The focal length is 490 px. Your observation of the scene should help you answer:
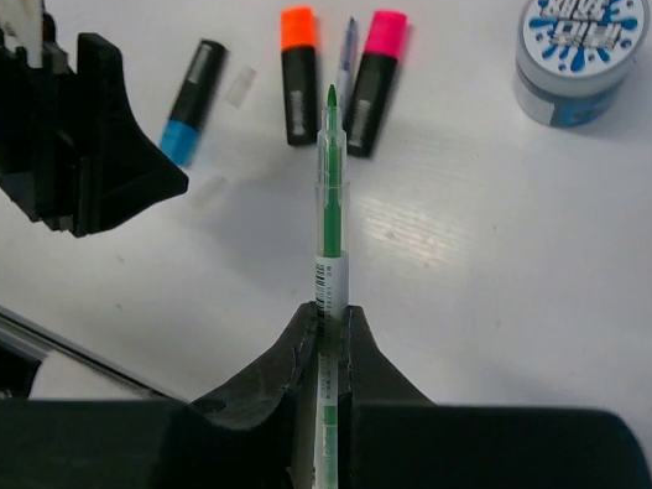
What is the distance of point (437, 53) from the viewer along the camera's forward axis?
0.344 m

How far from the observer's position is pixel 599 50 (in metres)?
0.242

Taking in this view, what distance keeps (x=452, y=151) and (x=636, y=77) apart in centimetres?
12.2

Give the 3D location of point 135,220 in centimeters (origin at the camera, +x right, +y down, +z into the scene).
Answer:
(-16.1, -2.0, 41.9)

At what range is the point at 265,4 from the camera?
399 millimetres

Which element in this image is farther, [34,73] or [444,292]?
[444,292]

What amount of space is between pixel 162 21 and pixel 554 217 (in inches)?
14.33

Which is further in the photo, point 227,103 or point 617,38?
point 227,103

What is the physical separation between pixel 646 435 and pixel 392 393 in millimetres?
273

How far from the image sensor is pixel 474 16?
337 mm

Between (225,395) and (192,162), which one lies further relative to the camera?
(192,162)

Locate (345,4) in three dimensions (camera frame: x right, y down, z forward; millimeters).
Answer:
(15, -184, 374)

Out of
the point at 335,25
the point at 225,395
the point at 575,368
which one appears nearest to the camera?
the point at 225,395

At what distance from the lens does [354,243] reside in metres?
0.348

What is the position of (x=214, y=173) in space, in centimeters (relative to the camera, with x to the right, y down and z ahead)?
(-8.9, -5.7, 39.7)

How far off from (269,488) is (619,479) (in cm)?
3.8

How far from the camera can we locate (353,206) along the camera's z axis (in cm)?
35.2

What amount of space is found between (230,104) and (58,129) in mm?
184

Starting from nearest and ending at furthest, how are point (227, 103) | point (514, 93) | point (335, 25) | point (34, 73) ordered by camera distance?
point (34, 73), point (514, 93), point (335, 25), point (227, 103)

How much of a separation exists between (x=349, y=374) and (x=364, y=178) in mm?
272

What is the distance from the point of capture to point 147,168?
289mm

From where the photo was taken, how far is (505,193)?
0.315 metres

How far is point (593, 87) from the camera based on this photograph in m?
0.250
